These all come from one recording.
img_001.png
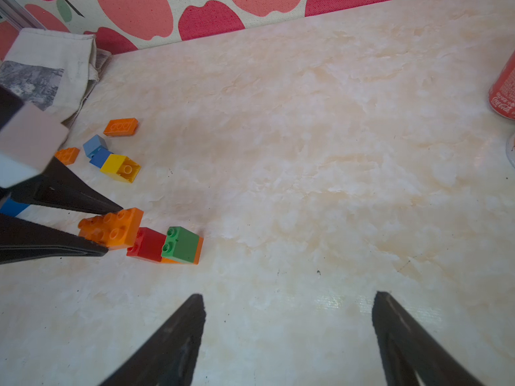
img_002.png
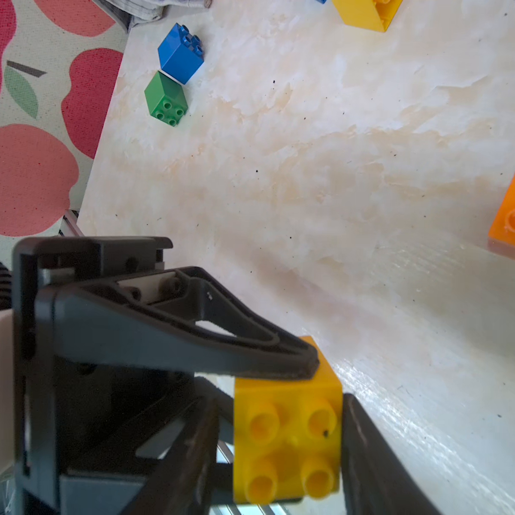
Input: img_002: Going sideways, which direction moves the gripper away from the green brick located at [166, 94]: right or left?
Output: right
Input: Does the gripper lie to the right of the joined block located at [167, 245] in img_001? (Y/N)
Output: Y
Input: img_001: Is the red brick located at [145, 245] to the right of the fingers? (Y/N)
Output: N
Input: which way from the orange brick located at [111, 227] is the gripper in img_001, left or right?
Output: right
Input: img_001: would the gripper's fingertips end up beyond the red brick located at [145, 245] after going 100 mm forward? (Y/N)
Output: N
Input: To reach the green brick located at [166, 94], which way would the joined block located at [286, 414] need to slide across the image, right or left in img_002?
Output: left
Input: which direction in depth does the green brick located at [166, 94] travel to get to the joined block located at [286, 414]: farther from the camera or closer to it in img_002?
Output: closer
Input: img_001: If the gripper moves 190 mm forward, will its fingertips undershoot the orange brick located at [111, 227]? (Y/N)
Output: N
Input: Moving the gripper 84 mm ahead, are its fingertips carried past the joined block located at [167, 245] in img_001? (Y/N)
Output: N
